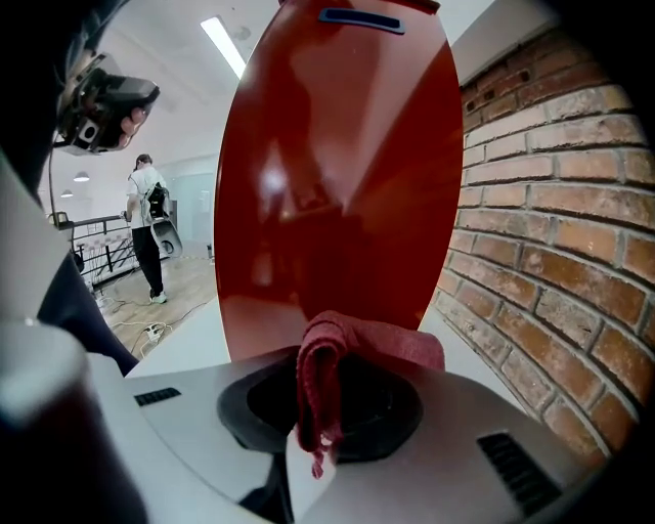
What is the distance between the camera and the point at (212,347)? 19.7 centimetres.
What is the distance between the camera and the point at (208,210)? 226.7 centimetres.
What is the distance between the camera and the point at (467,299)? 28.3 centimetres.
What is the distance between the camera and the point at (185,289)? 146.1 centimetres.
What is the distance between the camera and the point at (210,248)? 247.1 centimetres.
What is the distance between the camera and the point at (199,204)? 223.2 centimetres.
